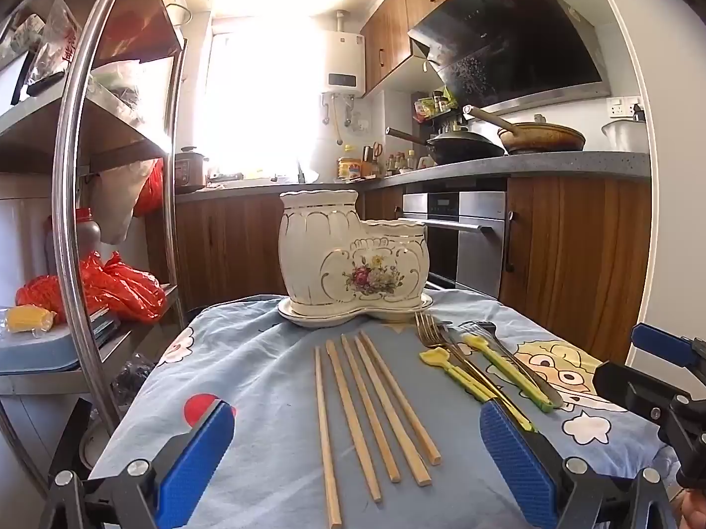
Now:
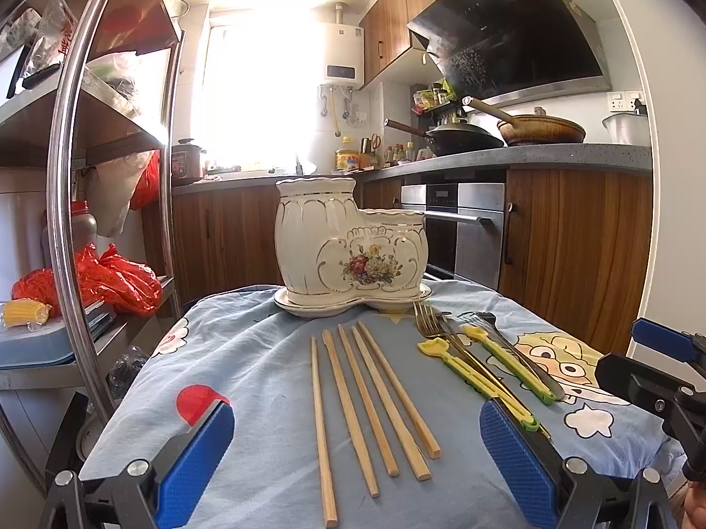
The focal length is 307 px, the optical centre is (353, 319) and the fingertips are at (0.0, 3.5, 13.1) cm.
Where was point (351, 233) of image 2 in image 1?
[354, 244]
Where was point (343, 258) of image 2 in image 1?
[346, 269]
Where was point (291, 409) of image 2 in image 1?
[296, 417]
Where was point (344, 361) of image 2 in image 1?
[347, 370]
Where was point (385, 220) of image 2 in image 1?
[387, 231]
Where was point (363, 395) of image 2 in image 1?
[366, 403]
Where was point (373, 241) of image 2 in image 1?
[375, 252]
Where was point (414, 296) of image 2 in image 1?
[416, 306]
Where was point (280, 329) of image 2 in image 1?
[284, 339]
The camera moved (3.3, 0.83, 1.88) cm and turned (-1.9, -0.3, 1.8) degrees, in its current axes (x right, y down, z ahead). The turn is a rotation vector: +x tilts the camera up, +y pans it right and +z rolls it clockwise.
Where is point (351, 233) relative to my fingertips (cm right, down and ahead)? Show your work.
In image 1: (354, 244)
Lens distortion: small
Corrected for the turn = (354, 244) rotated by (1.9, 0.3, -1.8) degrees = (353, 233)
Parallax in x = 353 - 351 = 2 px, too small to triangulate
Estimated depth ≈ 29.9 cm
Right of the camera ≈ -0.2 cm
Down from the camera ≈ -8.7 cm
From the fingertips = (right, down, depth) - fingertips = (-0.2, -8.7, 29.9) - (0.0, 3.5, 13.1) = (-0.2, -12.2, 16.8) cm
Between the fingers? no
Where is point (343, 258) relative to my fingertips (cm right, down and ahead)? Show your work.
In image 1: (346, 269)
Lens distortion: small
Corrected for the turn = (346, 269) rotated by (1.9, 0.3, -1.8) degrees = (346, 259)
Parallax in x = 346 - 343 = 3 px, too small to triangulate
Estimated depth ≈ 30.3 cm
Right of the camera ≈ -1.0 cm
Down from the camera ≈ -6.2 cm
From the fingertips = (right, down, depth) - fingertips = (-1.0, -6.2, 30.3) - (0.0, 3.5, 13.1) = (-1.0, -9.7, 17.2) cm
Between the fingers? no
